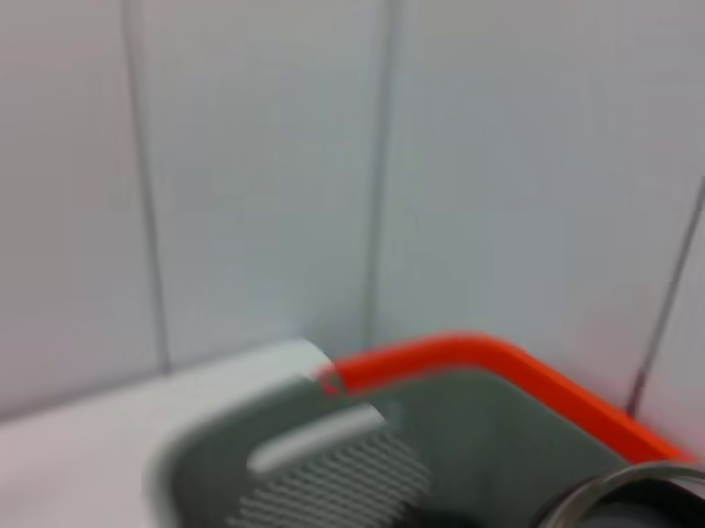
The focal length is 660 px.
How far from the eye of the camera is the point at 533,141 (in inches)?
20.32

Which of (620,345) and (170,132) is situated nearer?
(620,345)

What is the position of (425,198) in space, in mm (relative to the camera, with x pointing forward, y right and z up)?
(675, 67, 69)

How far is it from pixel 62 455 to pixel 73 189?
25.0 centimetres

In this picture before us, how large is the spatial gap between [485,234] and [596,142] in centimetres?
15.4

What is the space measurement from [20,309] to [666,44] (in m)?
0.56

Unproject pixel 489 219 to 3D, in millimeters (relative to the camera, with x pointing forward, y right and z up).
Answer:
(585, 114, 41)

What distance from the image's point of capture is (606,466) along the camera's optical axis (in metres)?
0.41

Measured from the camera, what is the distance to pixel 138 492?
23.36 inches

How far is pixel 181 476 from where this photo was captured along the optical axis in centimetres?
37.0

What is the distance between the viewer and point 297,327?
30.30 inches

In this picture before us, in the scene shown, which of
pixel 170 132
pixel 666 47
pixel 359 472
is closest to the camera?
pixel 666 47

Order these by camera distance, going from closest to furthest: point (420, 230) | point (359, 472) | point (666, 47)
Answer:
point (666, 47) → point (359, 472) → point (420, 230)

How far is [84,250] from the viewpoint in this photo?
61.5cm

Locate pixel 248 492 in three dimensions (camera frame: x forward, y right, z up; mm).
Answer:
(416, -69, -140)

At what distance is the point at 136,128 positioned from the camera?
0.58 m

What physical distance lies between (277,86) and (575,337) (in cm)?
34.7

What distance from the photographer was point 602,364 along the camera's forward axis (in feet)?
1.55

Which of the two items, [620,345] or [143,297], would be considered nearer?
[620,345]

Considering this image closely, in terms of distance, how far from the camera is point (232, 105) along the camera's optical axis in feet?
2.01

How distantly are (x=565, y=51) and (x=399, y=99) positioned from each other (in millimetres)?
233

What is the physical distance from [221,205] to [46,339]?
0.21m

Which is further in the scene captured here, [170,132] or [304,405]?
[170,132]
